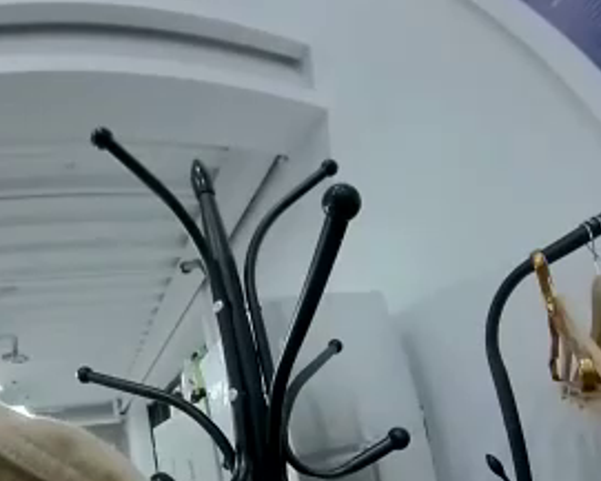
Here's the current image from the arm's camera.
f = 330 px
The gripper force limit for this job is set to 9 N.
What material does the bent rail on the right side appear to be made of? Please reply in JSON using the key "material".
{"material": "metal"}
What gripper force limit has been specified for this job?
The specified gripper force limit is 9 N.
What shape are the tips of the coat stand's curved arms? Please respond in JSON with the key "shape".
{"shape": "round ball"}
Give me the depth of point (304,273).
The z-distance from the camera to point (304,273) is 1.30 m.
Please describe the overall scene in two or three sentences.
The photo looks upward in a white-walled indoor space, with a black coat stand with several curved arms in the foreground. To the right, gold-coloured hangers are on a curved black rail. A beige, soft-looking item is partly visible at the lower left.
